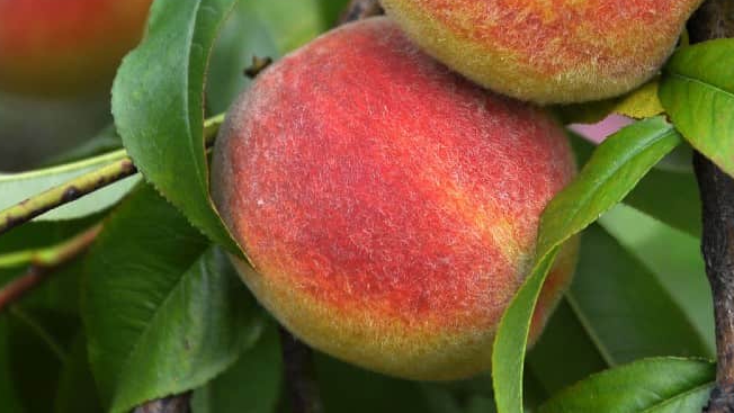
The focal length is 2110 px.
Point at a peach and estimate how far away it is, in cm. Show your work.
Pixel: (387, 201)
Opposite edges: (254, 80), (536, 333)
Size in the image = √((536 − 254)² + (333 − 80)²) = 379 px
Actual size ≈ 7.2 cm
Depth = focal length × actual size / size in the image = 2110 × 7.2 / 379 = 40.1 cm
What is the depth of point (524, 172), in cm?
40.6
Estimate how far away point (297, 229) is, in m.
0.40
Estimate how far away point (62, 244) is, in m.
0.51
